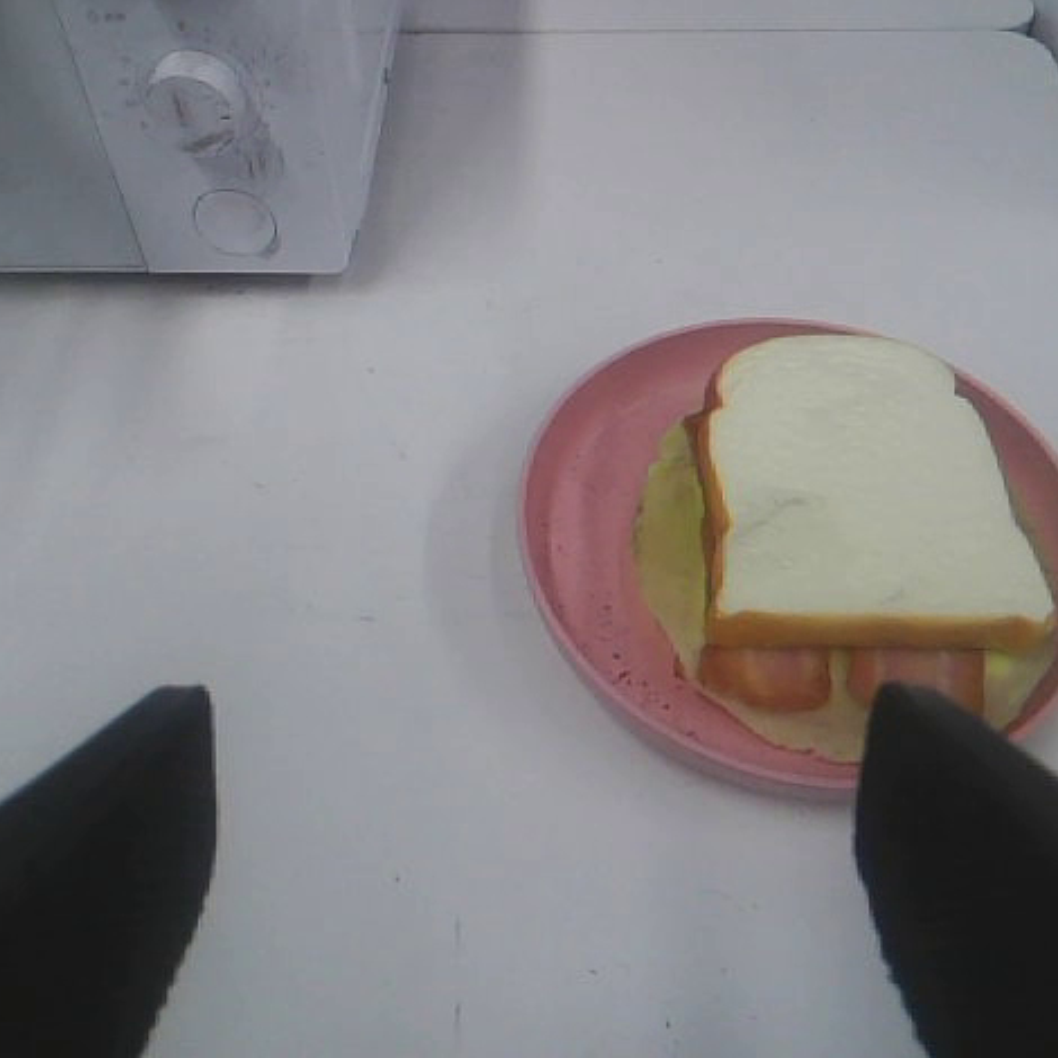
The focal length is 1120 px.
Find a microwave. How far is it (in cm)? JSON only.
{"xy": [147, 124], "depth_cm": 46.2}
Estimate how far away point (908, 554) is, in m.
0.375
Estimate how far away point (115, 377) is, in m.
0.505
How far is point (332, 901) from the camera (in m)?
0.357
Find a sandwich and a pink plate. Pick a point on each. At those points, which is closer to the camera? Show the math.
Sandwich: at (834, 545), depth ≈ 37.7 cm
Pink plate: at (593, 451), depth ≈ 46.1 cm
Comparison: 37.7 < 46.1
Closer to the camera: sandwich
